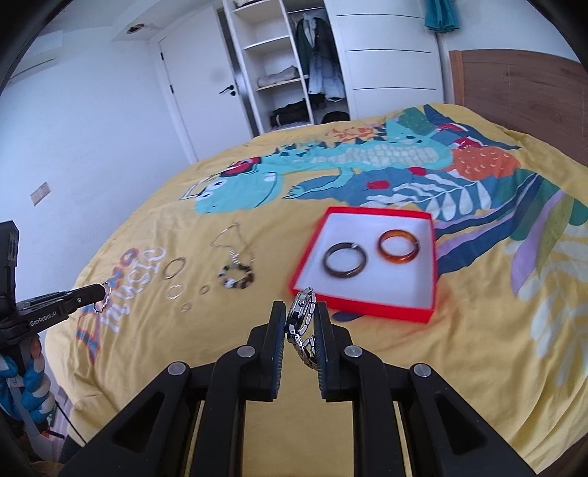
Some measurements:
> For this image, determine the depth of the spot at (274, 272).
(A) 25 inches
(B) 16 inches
B
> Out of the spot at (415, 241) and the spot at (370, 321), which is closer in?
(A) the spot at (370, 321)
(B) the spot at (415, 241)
A
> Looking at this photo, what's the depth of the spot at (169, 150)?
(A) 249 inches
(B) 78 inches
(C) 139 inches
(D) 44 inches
B
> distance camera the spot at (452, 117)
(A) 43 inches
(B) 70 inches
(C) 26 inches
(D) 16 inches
C
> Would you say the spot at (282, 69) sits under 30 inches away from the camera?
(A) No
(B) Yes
A
